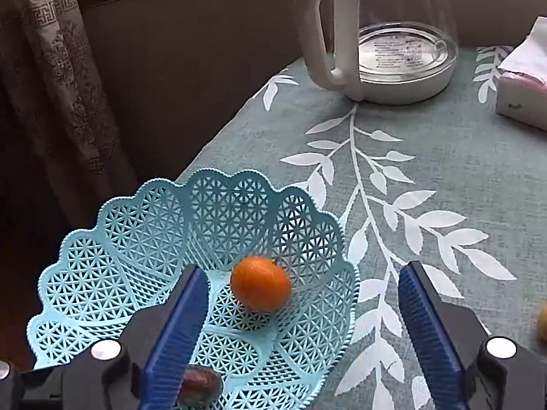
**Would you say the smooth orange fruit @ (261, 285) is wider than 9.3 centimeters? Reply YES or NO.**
NO

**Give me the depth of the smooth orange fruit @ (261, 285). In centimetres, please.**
24.1 centimeters

